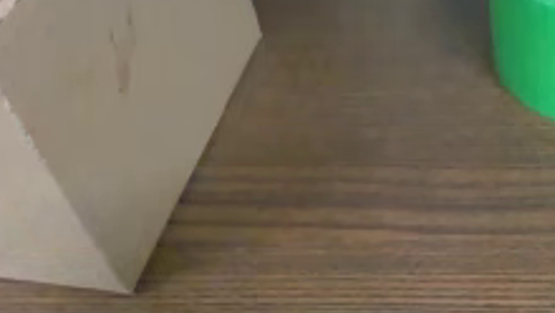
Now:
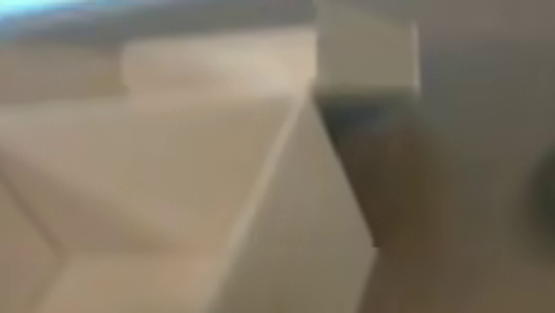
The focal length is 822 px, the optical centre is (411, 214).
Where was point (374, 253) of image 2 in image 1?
[259, 37]
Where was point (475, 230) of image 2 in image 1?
[378, 21]
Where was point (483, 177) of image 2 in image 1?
out of view
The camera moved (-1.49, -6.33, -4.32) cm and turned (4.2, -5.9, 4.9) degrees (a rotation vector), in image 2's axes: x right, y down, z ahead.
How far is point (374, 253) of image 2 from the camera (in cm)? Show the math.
Same point in image 1: (259, 37)
Lens distortion: small
With the camera's turn undone = (259, 37) rotated by (-4.2, 5.9, -4.9) degrees = (335, 111)
Shift in y = 111 - 253 = -142 px
Pixels from centre = 111 - 214 = -103 px
Depth = (focal length * move down - pixels from centre * move ahead) / shift = (822 * (-6.33) - (-103) * (-4.32)) / (-142) = (-5203.26 - 444.96) / (-142) = -5648.22 / (-142) = 39.8 cm
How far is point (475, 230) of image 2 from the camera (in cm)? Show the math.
Same point in image 1: (378, 21)
Lens distortion: small
With the camera's turn undone = (378, 21) rotated by (-4.2, 5.9, -4.9) degrees = (449, 83)
Shift in y = 83 - 230 = -147 px
Pixels from centre = 83 - 214 = -131 px
Depth = (focal length * move down - pixels from centre * move ahead) / shift = (822 * (-6.33) - (-131) * (-4.32)) / (-147) = (-5203.26 - 565.92) / (-147) = -5769.18 / (-147) = 39.2 cm
